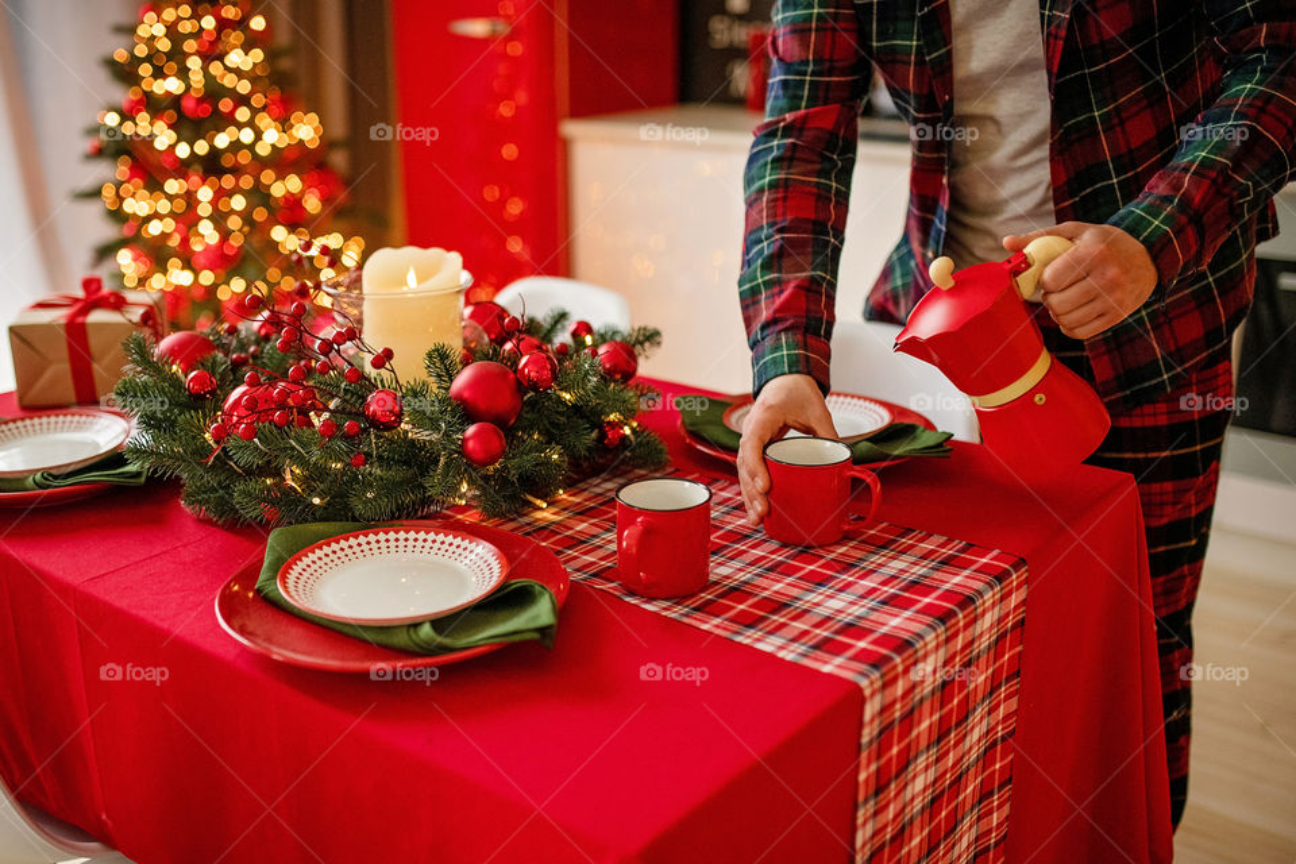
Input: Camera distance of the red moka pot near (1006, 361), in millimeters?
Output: 1634 millimeters
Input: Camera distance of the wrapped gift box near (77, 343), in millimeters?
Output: 2111 millimeters
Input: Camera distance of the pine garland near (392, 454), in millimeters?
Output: 1752 millimeters
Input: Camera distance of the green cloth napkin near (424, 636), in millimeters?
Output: 1455 millimeters
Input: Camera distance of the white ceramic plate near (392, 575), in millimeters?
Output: 1605 millimeters
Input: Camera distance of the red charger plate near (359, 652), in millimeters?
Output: 1467 millimeters
